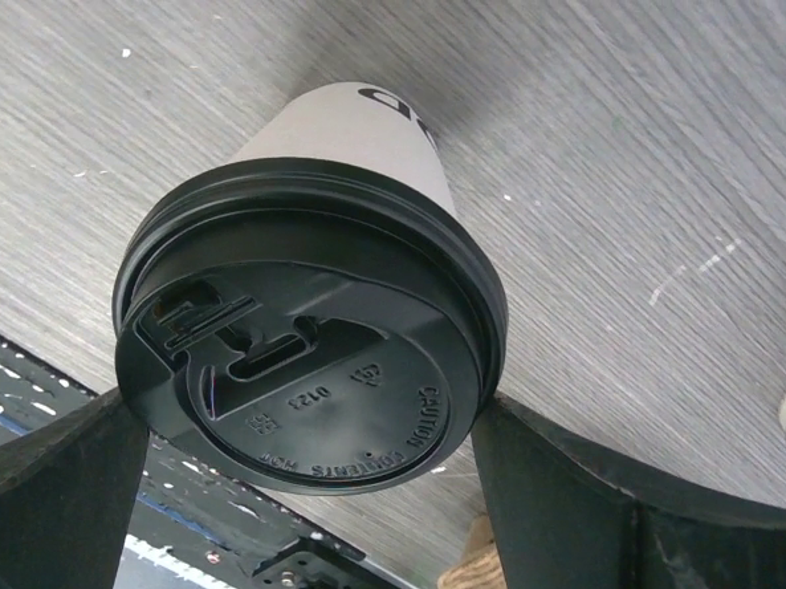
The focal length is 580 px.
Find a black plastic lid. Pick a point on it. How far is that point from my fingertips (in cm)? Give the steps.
Where the fingertips would meet: at (308, 395), depth ≈ 14.9 cm
Black plastic lid: at (309, 304), depth ≈ 10.5 cm
Forward = object depth − fingertip depth = 10.5 − 14.9 = -4.4 cm
Right of the fingertips ≈ 0.1 cm
Down from the fingertips ≈ -2.2 cm
Distance = √(forward² + right² + down²) = √((-4.4)² + 0.1² + (-2.2)²) = 4.9 cm
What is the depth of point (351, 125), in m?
0.146
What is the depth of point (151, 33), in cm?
19.7
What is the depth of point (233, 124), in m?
0.214
